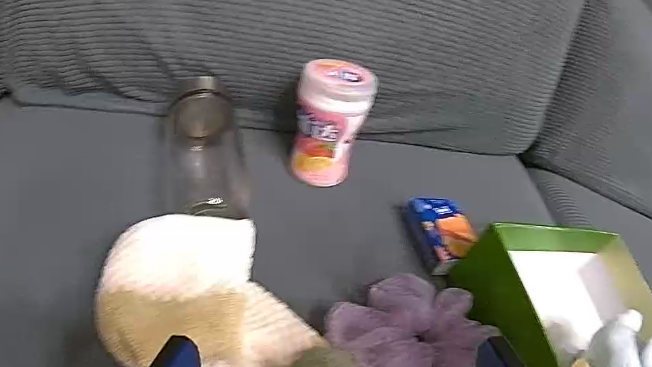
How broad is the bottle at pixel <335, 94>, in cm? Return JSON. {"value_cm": 5.5}
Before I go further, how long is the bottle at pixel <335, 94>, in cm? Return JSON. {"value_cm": 11.8}
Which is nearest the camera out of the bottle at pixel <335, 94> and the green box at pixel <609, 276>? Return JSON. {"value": "bottle"}
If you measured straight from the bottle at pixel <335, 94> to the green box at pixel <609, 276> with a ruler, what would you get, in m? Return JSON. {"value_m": 0.342}
